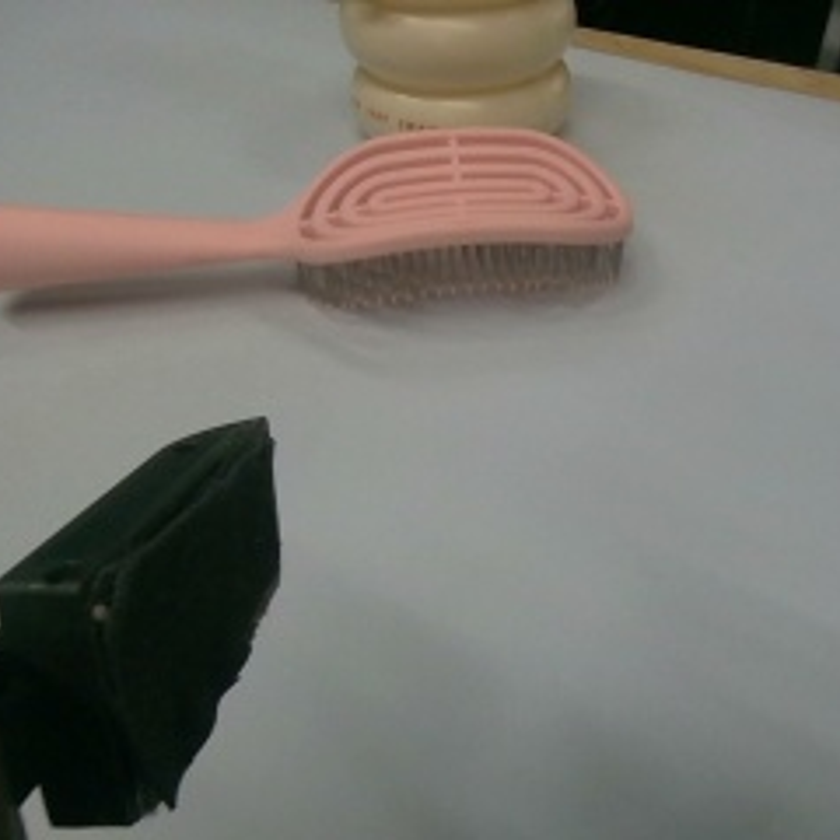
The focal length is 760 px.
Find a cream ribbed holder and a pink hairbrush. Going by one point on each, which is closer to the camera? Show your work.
Cream ribbed holder: at (463, 64), depth ~ 30.5 cm
Pink hairbrush: at (456, 211), depth ~ 24.3 cm
Depths: 24.3 < 30.5
Closer: pink hairbrush
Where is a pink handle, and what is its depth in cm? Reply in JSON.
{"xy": [12, 246], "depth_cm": 24.1}
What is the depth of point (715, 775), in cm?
15.0
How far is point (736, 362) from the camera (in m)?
0.242
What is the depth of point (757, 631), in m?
0.173
